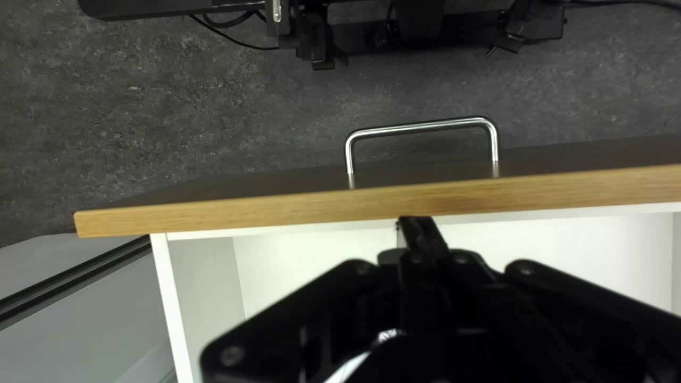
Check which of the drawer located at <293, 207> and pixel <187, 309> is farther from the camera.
Pixel <187, 309>
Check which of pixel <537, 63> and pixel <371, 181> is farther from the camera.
Pixel <537, 63>
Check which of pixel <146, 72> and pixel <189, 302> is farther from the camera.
Pixel <146, 72>
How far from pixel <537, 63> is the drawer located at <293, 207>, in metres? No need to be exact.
0.92 m
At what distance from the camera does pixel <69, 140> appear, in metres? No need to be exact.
1.26 m
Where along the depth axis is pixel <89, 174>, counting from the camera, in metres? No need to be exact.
1.26 m
